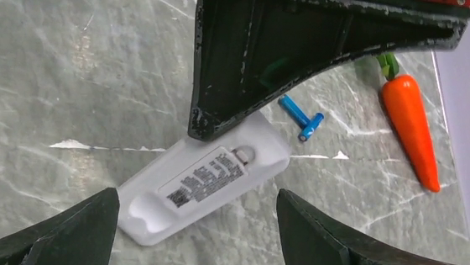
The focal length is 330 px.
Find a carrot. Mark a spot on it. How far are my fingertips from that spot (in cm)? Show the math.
Where the fingertips would meet: at (195, 199), depth: about 14.9 cm
Carrot: at (401, 96), depth: about 43.2 cm
Forward = object depth - fingertip depth = 43.2 - 14.9 = 28.3 cm
Right of the fingertips: about 26.1 cm
Down from the fingertips: about -10.0 cm
Total distance = sqrt(forward^2 + right^2 + down^2) = sqrt(28.3^2 + 26.1^2 + (-10.0)^2) = 39.8 cm
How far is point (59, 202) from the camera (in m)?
0.228
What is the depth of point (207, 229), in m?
0.284
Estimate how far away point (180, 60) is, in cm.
30.0
